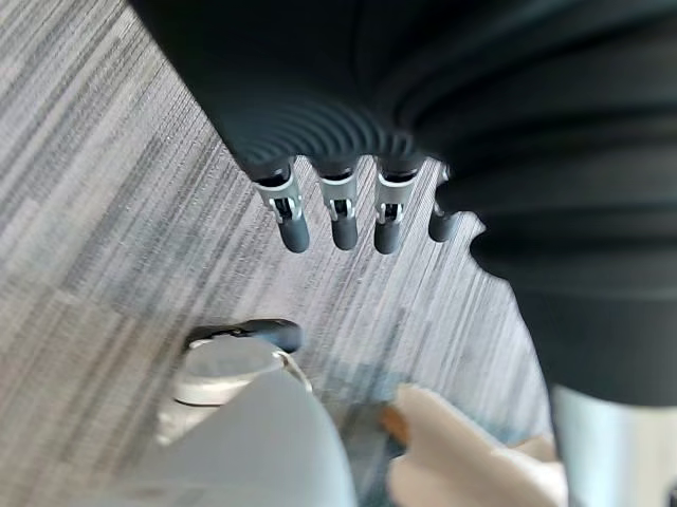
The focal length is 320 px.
[request] Tell me the distance from the viewpoint to the surface at (194, 89). Roughly is fine.
[reply] Around 74 millimeters.
[request] Which is the closer of the two, the surface at (607, 447) or the surface at (55, 386)?
[reply] The surface at (607, 447).
[request] Depth reading at the surface at (111, 74)? Roughly is fine.
[reply] Around 518 millimeters.
[request] Estimate how far from the lens the surface at (439, 277) is. Roughly is fine.
[reply] Around 682 millimeters.
